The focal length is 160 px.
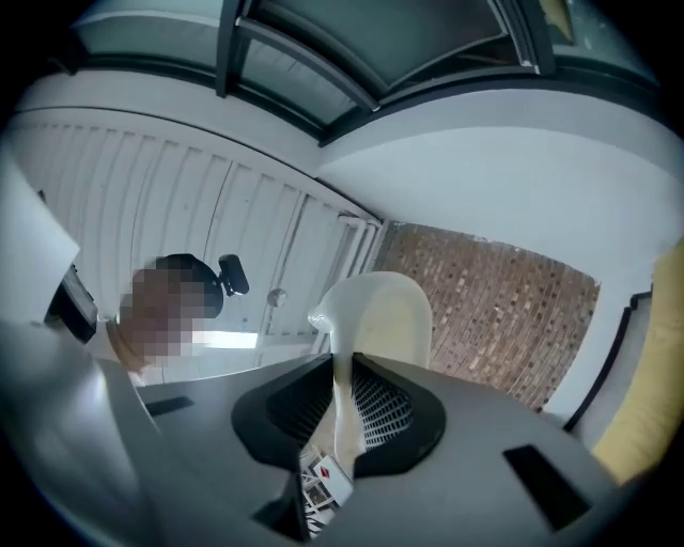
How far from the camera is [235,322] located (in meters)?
1.661

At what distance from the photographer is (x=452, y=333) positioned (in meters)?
1.239

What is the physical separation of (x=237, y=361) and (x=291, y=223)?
1.969m

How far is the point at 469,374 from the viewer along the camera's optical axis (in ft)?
3.388

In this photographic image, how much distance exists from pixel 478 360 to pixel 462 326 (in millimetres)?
329

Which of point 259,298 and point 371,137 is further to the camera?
point 259,298

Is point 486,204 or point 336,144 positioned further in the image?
point 336,144

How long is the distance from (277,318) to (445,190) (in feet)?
7.125

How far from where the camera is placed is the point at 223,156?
41.84 inches

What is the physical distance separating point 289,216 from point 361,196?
2.646 feet

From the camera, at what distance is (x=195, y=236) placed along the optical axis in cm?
117.2

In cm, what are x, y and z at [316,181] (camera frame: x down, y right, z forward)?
(-96.0, -26.4, 151.1)

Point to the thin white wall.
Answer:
(379,316)

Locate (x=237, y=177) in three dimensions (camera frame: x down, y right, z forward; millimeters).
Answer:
(-905, -980, 1221)

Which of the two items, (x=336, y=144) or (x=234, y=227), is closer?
(x=336, y=144)

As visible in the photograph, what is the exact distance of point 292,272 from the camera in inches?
74.60

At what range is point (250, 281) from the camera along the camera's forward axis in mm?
1636

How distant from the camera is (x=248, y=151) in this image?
40.85 inches
